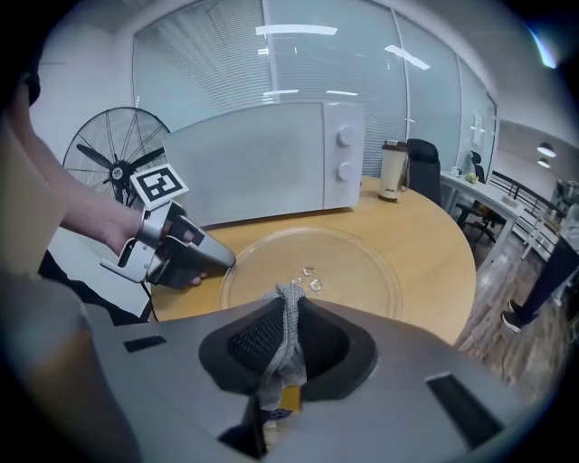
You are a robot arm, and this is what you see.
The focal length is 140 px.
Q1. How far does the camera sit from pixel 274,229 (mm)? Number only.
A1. 320

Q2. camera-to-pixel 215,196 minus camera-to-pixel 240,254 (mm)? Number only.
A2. 58

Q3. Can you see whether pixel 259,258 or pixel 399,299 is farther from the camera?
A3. pixel 259,258

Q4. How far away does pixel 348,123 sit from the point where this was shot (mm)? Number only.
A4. 228

